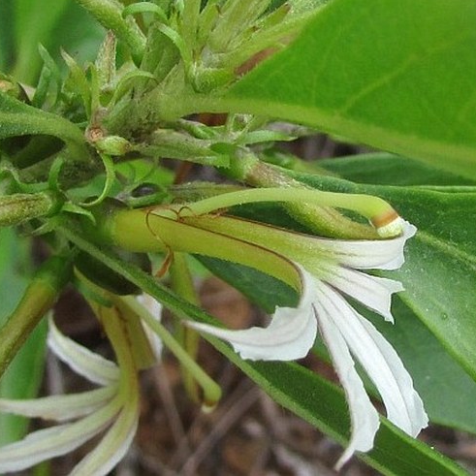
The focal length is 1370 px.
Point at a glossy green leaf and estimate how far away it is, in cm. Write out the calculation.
Location: (296, 387)
Edge pixels: (63, 233), (461, 474)
Size in the image = √((461 - 63)² + (474 - 233)²) = 465 px
Physical size ≈ 3.6 cm
Depth = focal length × physical size / size in the image = 1370 × 3.6 / 465 = 10.6 cm
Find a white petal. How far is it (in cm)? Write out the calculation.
Location: (350, 387)
Edge pixels: (319, 303), (365, 451)
Size in the image = √((365 - 319)² + (451 - 303)²) = 155 px
Physical size ≈ 1.0 cm
Depth = focal length × physical size / size in the image = 1370 × 1.0 / 155 = 8.8 cm
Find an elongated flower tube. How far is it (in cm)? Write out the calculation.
Location: (315, 288)
Edge pixels: (158, 206), (426, 416)
Size in the image = √((426 - 158)² + (416 - 206)²) = 340 px
Physical size ≈ 2.4 cm
Depth = focal length × physical size / size in the image = 1370 × 2.4 / 340 = 9.7 cm
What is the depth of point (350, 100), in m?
0.085
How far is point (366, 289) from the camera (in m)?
0.096
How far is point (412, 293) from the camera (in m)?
0.104
